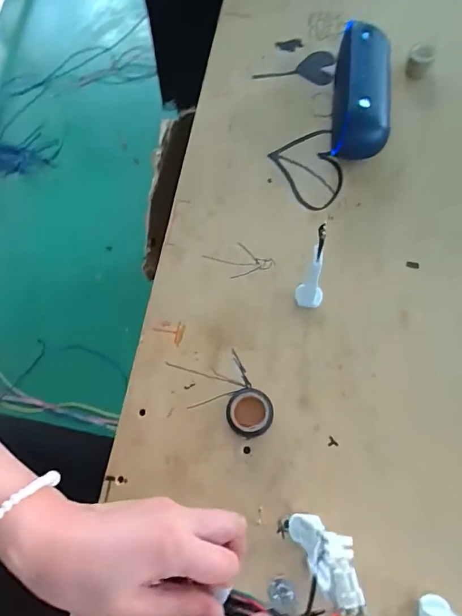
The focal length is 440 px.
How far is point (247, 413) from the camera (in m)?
0.421
